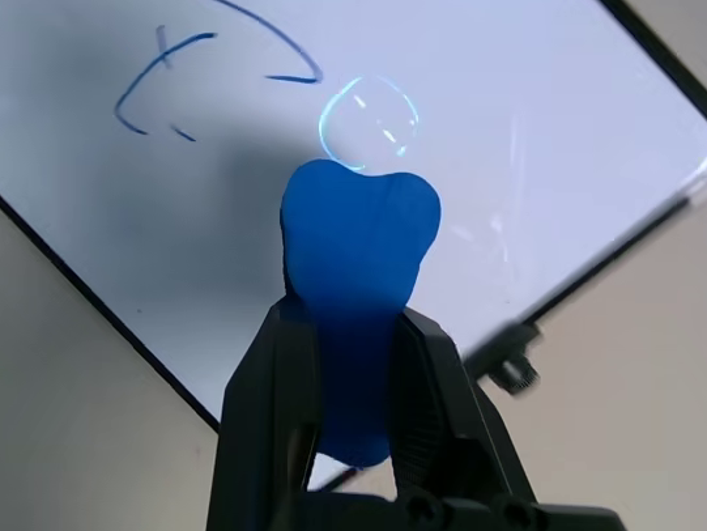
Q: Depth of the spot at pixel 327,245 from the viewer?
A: 11.7 cm
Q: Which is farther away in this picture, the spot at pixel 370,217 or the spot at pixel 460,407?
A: the spot at pixel 370,217
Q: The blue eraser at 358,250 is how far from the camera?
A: 11.8 cm
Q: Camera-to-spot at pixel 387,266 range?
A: 11.9 cm
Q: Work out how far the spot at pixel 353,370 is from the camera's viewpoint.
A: 12.2 cm
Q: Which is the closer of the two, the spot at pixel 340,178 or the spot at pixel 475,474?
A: the spot at pixel 475,474
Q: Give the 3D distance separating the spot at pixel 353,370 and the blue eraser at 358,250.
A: 2.9 cm
